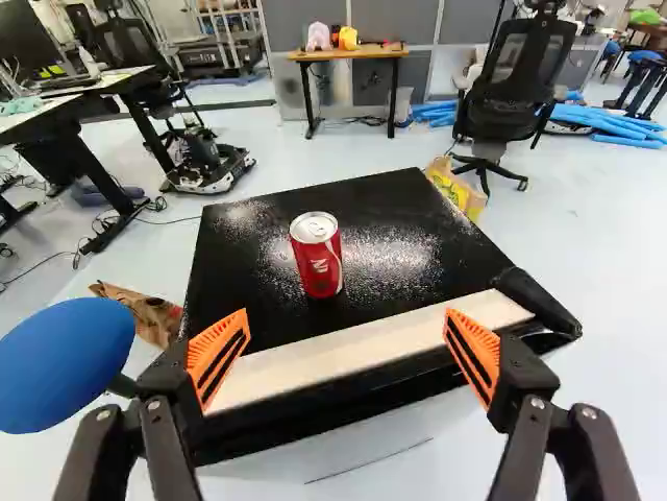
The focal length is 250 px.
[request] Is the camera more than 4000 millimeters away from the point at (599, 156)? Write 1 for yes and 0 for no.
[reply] 0
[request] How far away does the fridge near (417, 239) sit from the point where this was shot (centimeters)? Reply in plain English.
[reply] Relative to the camera, the fridge near (417, 239) sits at a depth of 40.0 centimeters.
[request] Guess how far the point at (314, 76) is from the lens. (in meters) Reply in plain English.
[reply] In this image, the depth of the point at (314, 76) is roughly 2.589 meters.
